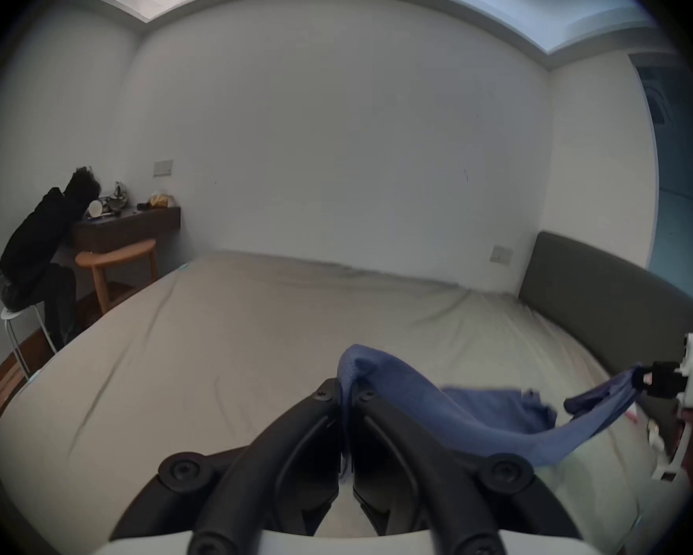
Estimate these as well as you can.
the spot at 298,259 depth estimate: 47 inches.
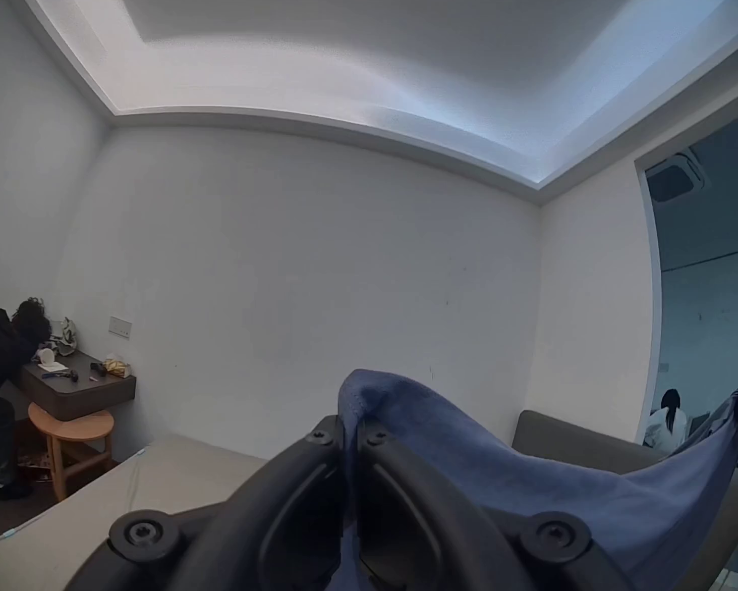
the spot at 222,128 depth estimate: 58 inches.
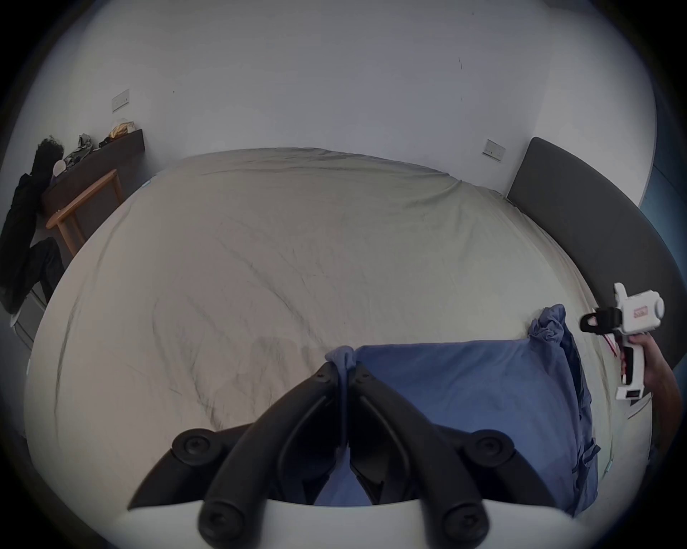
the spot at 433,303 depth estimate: 12 inches.
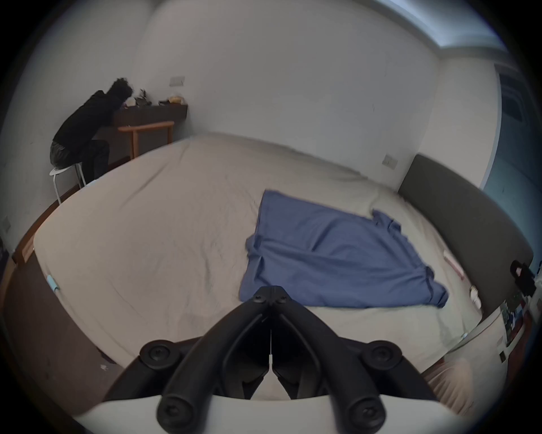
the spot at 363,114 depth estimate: 41 inches.
